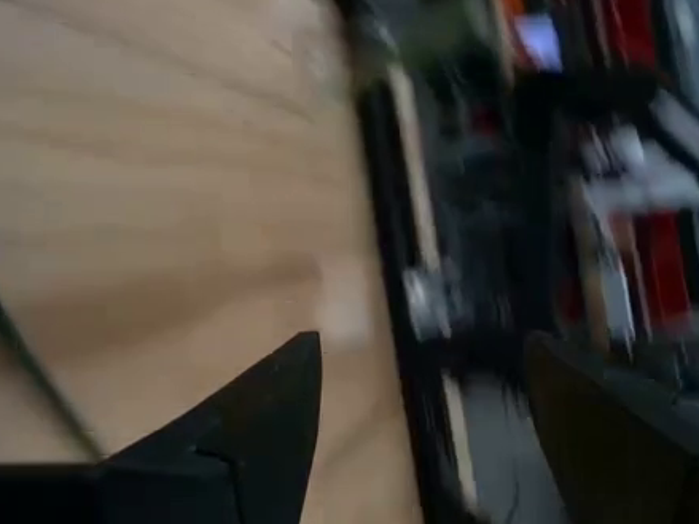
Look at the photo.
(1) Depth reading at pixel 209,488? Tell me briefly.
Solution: Roughly 5.3 centimeters from the viewpoint.
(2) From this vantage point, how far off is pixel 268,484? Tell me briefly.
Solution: Around 7.2 centimeters.
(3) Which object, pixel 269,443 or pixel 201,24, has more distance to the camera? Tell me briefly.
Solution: Farther: pixel 201,24
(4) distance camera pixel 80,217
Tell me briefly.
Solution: Around 22.2 centimeters.
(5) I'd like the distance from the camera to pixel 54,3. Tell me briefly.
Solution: Looks like 22.6 centimeters.
